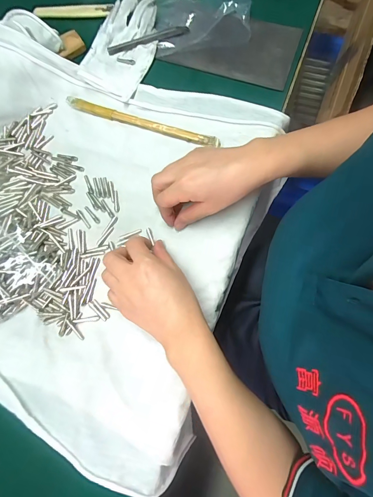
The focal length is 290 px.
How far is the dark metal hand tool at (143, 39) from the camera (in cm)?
43.6
